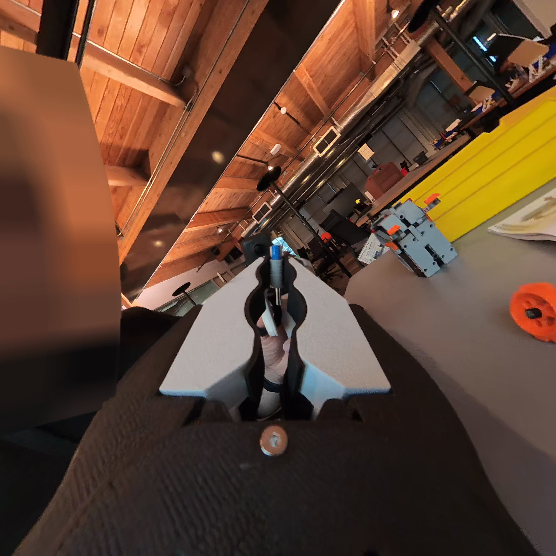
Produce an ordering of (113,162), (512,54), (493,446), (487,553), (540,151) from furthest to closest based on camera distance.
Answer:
1. (113,162)
2. (512,54)
3. (540,151)
4. (493,446)
5. (487,553)

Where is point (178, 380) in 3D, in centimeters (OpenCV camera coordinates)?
(-2.8, 2.9, 6.7)

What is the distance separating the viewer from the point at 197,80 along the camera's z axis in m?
2.796

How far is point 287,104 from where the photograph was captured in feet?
15.802

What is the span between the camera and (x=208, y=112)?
9.515 ft

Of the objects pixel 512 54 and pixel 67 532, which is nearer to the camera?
pixel 67 532

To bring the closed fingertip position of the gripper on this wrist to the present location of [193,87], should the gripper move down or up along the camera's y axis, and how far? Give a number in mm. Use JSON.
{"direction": "up", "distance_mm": 2307}

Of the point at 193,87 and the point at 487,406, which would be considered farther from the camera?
the point at 193,87

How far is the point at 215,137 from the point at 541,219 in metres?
3.410

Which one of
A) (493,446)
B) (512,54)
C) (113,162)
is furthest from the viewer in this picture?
(113,162)

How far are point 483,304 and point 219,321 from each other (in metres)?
0.269

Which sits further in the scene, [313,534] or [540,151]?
[540,151]

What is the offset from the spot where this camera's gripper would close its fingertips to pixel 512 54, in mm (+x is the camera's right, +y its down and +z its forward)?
(2349, -2227, 2179)

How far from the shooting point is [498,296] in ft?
0.742

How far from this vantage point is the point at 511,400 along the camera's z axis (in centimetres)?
14.5

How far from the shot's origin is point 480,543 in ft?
0.124

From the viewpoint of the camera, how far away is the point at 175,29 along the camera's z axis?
2.395m

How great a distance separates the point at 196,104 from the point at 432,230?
351.5 centimetres

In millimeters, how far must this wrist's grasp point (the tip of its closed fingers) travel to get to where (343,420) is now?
109

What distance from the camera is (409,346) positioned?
0.259 meters

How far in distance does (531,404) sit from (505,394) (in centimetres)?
1.5

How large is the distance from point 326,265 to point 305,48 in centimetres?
324.2

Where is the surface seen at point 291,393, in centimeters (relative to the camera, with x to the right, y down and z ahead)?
(1.5, 12.9, 26.1)

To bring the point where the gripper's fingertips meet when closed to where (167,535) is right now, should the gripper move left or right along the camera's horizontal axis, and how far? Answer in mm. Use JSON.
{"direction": "left", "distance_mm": 17}

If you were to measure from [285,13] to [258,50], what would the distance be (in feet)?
1.279

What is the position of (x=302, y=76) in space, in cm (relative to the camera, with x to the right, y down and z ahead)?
(40.2, -331.7, 383.7)

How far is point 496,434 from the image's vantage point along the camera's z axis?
13.6 centimetres
